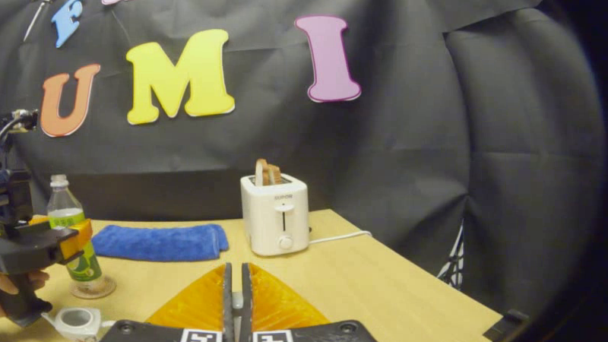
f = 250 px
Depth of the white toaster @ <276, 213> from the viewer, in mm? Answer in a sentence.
The distance from the camera to the white toaster @ <276, 213> is 475 mm.

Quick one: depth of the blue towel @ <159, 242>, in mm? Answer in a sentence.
The depth of the blue towel @ <159, 242> is 507 mm.

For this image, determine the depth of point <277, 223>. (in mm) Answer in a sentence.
In camera coordinates, point <277, 223> has a depth of 478 mm.

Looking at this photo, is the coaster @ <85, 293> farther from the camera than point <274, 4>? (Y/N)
N

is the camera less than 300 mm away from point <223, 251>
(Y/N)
N

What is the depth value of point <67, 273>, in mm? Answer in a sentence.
Seen from the camera, point <67, 273> lies at a depth of 282 mm.

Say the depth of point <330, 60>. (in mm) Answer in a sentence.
The camera is separated from point <330, 60> by 651 mm.

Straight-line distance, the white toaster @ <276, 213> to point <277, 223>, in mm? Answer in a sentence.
The actual distance between the white toaster @ <276, 213> and point <277, 223> is close to 23 mm.

